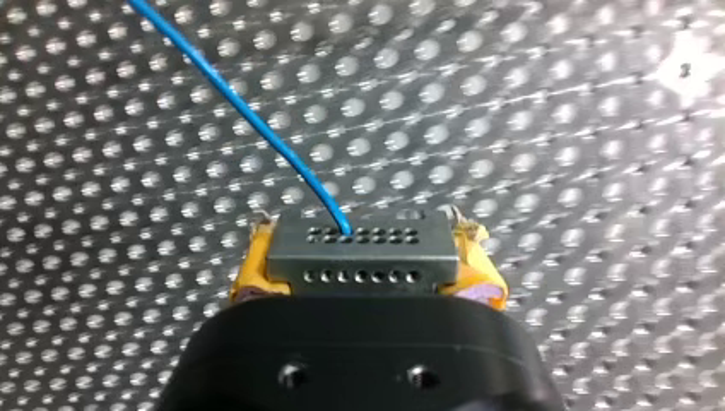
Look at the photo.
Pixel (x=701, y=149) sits 234 mm from the camera.
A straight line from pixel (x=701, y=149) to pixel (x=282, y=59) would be 202 mm long.
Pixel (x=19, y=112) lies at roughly 295 mm from the camera.
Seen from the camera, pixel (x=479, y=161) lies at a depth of 253 mm.
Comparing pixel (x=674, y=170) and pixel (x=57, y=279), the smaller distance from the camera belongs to pixel (x=674, y=170).
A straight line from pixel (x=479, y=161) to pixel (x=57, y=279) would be 261 mm long.
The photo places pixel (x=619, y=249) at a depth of 251 mm.
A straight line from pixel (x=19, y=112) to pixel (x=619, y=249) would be 333 mm long.
